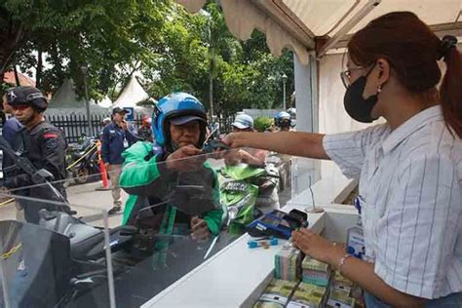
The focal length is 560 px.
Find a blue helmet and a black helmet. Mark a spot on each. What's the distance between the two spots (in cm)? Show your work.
Blue helmet: at (176, 112), depth ≈ 284.3 cm
Black helmet: at (26, 97), depth ≈ 411.2 cm
Difference in the image plane ≈ 123.5 cm
Depth difference = 411.2 - 284.3 = 126.9 cm
Distance = √(difference in the image plane² + depth difference²) = √(123.5² + 126.9²) = 177.1 cm
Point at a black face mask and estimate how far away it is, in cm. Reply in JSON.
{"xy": [359, 101], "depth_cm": 217.7}
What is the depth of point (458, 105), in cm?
193.9
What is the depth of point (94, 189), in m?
2.206
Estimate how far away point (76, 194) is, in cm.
221.2
